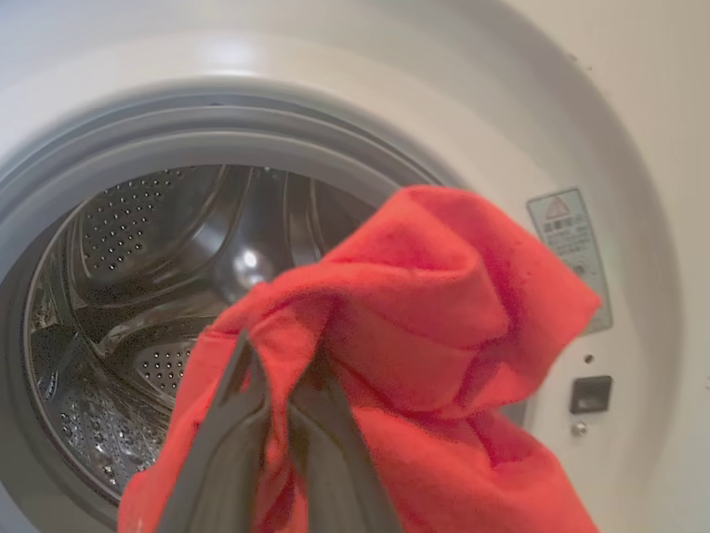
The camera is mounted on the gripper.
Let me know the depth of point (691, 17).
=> About 20.5 centimetres
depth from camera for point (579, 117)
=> About 21.8 centimetres
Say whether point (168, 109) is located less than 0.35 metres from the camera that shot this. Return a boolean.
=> True
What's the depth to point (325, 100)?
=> About 20.5 centimetres
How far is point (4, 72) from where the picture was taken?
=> About 17.6 centimetres
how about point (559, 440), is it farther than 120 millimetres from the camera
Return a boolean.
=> True
